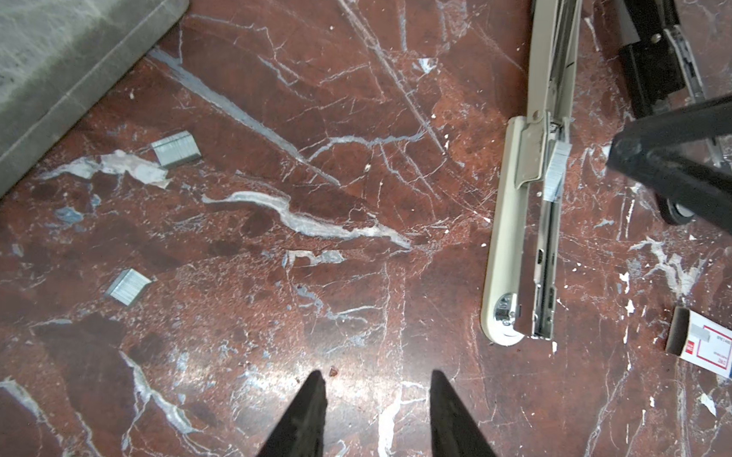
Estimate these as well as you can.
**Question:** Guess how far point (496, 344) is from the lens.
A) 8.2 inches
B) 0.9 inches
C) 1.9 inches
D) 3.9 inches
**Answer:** A

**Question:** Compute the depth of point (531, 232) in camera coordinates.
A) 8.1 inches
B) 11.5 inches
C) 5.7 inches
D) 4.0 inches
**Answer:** A

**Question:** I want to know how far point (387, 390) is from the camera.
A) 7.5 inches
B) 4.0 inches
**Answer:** A

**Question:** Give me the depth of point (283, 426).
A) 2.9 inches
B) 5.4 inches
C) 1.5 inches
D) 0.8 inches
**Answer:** A

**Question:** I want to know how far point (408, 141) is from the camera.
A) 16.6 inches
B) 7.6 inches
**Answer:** B

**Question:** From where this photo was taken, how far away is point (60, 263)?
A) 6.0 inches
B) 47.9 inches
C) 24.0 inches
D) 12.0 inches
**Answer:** A

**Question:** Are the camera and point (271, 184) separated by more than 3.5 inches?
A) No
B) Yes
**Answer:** B

